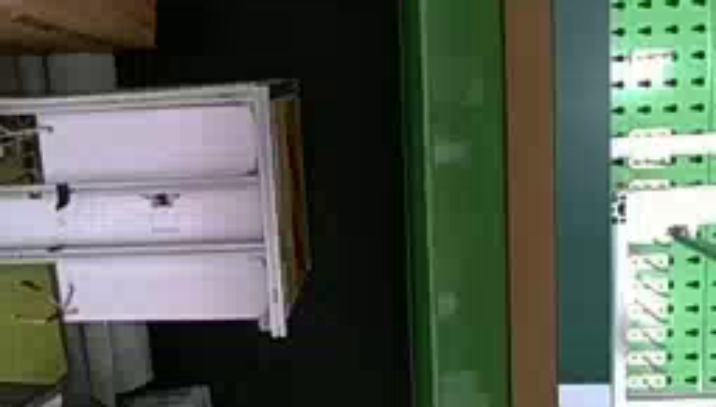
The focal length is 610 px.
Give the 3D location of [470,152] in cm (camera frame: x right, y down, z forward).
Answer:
(8.4, -3.8, 45.3)

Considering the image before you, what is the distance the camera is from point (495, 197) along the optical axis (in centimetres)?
45.7

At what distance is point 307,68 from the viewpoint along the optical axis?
1224 millimetres

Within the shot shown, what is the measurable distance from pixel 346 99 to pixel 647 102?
1.916ft

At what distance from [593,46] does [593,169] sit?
0.212ft

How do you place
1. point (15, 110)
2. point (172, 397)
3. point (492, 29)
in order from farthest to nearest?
1. point (172, 397)
2. point (15, 110)
3. point (492, 29)

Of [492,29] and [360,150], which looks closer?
[492,29]

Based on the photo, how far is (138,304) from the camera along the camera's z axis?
2.953ft

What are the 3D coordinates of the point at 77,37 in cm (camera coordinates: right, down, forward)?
(-44.1, -26.0, 92.6)

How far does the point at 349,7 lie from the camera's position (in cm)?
120.0

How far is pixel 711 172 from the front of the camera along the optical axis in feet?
3.877

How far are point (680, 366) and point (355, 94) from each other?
86.1 cm

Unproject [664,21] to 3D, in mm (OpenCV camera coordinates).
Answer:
(580, -347, 1139)

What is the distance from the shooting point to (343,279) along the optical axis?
1.298m

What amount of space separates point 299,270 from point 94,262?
0.316 m

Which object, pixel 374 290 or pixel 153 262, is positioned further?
pixel 374 290

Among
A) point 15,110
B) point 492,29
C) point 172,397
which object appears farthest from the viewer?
point 172,397

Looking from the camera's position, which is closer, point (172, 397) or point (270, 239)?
point (270, 239)

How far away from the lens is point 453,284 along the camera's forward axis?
0.471m

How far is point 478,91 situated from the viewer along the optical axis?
0.445 meters

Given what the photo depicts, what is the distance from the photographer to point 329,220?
1277mm

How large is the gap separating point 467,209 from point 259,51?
0.871 m

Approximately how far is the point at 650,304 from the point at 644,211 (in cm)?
97.9
